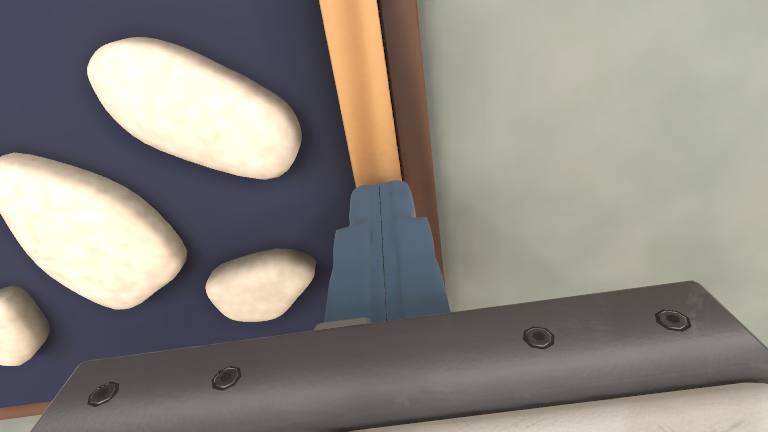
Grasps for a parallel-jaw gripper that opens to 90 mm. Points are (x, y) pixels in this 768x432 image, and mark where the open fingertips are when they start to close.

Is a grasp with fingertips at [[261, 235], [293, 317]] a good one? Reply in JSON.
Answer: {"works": true}

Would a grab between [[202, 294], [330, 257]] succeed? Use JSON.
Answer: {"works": true}

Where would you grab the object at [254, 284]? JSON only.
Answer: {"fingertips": [[254, 234], [276, 321]]}

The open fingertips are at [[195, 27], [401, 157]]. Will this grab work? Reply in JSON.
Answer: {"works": false, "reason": "slips"}

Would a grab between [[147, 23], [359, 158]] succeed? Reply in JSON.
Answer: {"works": false, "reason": "slips"}

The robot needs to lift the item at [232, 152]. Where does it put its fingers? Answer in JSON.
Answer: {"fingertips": [[183, 174], [227, 36]]}

